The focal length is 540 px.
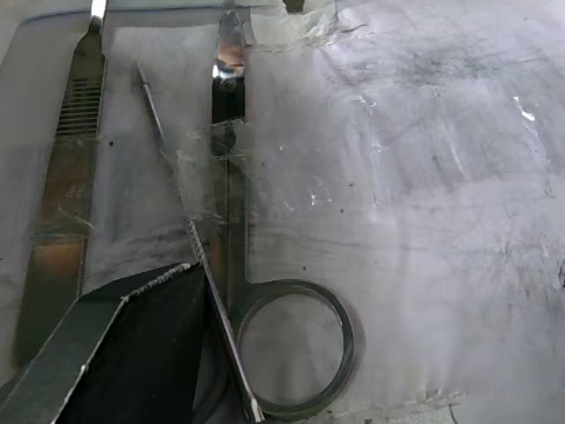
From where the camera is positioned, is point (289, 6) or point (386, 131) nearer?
point (386, 131)

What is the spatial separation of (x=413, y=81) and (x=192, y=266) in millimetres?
81

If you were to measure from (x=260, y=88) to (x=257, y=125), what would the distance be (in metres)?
0.015

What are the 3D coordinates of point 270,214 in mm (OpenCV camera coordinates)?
(-2, 0, 121)

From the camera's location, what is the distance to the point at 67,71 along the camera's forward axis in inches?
6.24

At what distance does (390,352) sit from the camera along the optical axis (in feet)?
0.316

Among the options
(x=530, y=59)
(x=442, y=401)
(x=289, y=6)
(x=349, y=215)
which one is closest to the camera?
(x=442, y=401)

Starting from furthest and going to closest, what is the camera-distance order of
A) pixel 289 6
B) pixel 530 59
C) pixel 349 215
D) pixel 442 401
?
pixel 289 6
pixel 530 59
pixel 349 215
pixel 442 401

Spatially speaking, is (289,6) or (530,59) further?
(289,6)

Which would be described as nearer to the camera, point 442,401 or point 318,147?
point 442,401

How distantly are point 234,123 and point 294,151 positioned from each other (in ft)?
0.058

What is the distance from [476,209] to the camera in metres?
0.115

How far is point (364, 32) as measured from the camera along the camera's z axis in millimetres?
160

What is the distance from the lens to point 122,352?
0.220 ft

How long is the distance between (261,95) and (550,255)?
0.083 metres

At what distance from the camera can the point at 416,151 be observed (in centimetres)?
12.8

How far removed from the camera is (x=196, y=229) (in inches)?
4.67

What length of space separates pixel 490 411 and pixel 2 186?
4.72 inches

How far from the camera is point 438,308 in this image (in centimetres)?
10.1

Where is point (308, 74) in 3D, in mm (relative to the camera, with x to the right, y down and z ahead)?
(8, -38, 151)

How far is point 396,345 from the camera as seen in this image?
9.7 cm

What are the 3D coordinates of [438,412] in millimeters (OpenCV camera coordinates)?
(27, 34, 88)

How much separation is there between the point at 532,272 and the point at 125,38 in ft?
0.430
